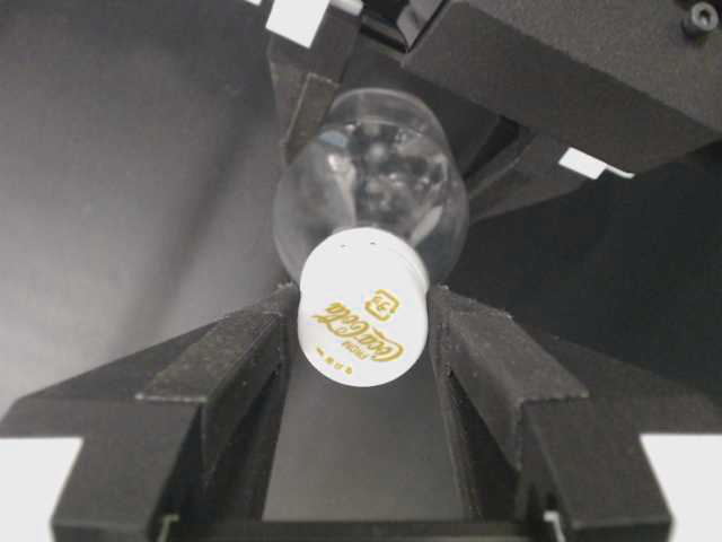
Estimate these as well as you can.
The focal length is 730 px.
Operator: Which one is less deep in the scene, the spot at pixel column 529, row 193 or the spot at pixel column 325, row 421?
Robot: The spot at pixel column 529, row 193.
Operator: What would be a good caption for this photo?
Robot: A white-capped Coca-Cola bottle between a gripper's dark jaws.
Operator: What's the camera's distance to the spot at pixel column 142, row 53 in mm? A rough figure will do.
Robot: About 294 mm.
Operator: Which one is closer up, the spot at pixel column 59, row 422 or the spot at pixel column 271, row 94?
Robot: The spot at pixel column 59, row 422.
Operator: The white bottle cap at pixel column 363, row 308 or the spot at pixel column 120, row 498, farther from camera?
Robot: The white bottle cap at pixel column 363, row 308.
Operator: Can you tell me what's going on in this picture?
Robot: A clear plastic bottle with a white cap printed with gold lettering is seen cap-first between the dark jaws of a gripper, above a plain grey surface.
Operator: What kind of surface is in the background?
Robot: It's a plain, smooth dark grey surface.
